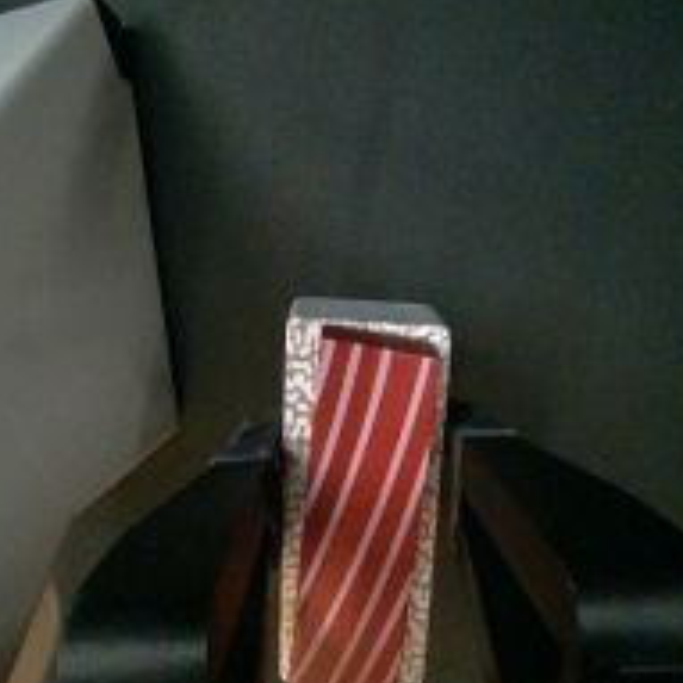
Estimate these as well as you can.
> Are the camera and the red-and-white striped salmon sushi separated by more than 8 cm? True or false?
true
